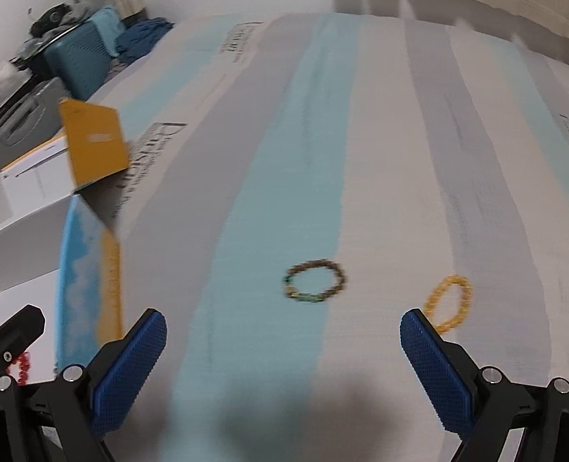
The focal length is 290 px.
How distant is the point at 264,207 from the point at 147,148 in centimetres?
30.9

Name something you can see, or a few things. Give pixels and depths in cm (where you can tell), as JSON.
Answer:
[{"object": "striped mattress", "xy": [326, 123], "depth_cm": 49.5}, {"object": "brown-and-green beaded bracelet", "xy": [315, 279]}, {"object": "yellow beaded bracelet", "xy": [449, 300]}]

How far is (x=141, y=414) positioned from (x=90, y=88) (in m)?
1.096

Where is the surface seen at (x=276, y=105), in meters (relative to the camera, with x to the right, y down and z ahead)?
(-0.017, -0.255, 0.550)

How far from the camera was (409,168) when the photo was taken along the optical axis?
1.348 ft

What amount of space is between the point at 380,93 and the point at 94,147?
0.547m

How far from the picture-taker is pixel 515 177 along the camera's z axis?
382 mm

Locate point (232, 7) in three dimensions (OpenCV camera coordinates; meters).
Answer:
(-0.209, -0.891, 0.897)

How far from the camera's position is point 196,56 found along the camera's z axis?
770 millimetres

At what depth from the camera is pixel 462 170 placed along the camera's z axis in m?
0.400

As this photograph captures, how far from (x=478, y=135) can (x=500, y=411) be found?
561mm

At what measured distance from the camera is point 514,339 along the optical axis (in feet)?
0.794

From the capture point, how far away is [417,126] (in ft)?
1.550

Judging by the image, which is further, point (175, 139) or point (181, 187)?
point (175, 139)

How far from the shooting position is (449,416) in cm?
6.4

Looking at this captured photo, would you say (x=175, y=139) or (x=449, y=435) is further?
(x=175, y=139)

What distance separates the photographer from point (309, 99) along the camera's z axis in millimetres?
549

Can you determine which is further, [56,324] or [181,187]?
[181,187]
